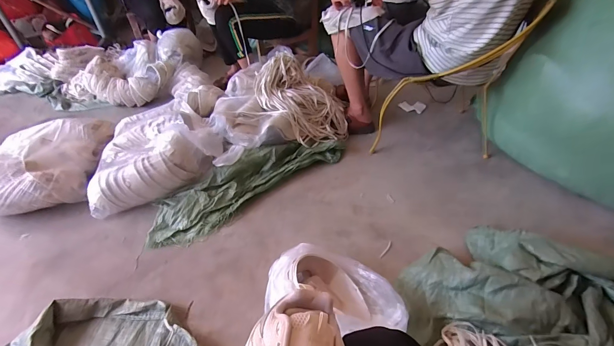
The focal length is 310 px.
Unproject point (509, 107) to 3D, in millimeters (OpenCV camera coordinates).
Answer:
(734, -238, 1132)

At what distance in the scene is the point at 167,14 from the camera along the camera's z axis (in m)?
2.02

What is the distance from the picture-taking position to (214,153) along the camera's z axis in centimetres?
125.0

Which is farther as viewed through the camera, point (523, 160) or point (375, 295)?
point (523, 160)

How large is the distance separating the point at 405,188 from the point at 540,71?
0.57 meters

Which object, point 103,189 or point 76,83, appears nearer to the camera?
point 103,189

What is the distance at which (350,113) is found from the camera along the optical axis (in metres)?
1.41

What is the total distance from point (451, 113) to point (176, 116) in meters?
1.26

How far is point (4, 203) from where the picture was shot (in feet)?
3.48

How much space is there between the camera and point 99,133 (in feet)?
4.34

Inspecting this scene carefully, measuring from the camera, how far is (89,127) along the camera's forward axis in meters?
1.31

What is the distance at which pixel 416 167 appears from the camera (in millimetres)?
1263

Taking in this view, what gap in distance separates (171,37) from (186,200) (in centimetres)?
134.6

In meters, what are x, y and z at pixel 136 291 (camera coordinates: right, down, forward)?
(-0.488, 0.338, 0.891)

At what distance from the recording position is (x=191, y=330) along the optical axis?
797mm

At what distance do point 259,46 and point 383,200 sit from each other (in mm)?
1386

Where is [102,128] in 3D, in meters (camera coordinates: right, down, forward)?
(-0.897, -0.196, 1.367)

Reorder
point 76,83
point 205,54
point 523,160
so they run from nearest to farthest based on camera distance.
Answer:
1. point 523,160
2. point 76,83
3. point 205,54

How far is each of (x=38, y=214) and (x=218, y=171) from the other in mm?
679

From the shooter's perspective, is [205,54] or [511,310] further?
[205,54]

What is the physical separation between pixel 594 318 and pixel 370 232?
0.56m

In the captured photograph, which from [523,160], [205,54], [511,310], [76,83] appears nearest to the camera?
[511,310]

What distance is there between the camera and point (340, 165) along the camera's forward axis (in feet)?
4.19
